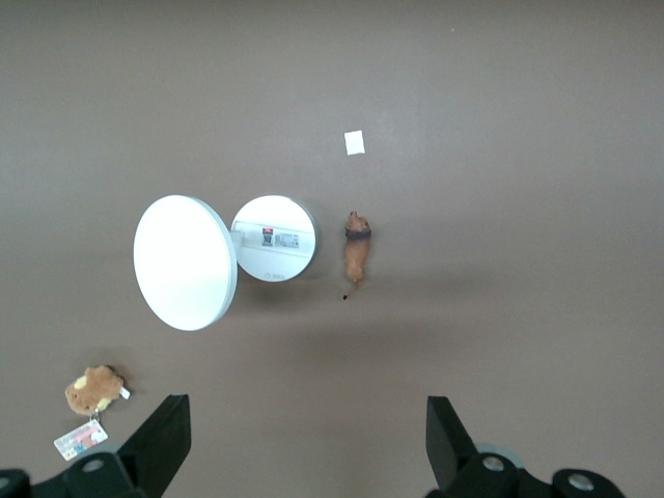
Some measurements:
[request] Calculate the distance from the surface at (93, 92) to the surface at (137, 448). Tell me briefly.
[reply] approx 60.8 cm
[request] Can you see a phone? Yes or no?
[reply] no
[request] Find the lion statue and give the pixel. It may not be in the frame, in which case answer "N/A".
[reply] (358, 248)
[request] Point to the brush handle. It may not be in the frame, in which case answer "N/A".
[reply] N/A
